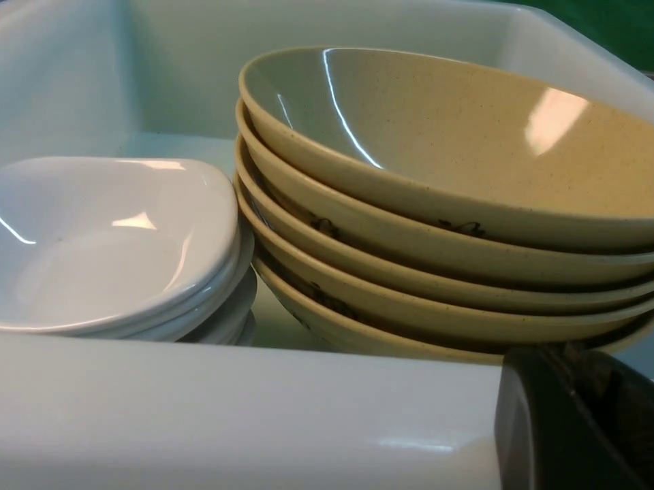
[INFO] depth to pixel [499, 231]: 24.1 cm
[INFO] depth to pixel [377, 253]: 25.4 cm
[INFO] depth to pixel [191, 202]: 29.8 cm
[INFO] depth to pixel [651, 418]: 9.0 cm
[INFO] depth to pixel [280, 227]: 26.6 cm
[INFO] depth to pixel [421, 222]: 24.2 cm
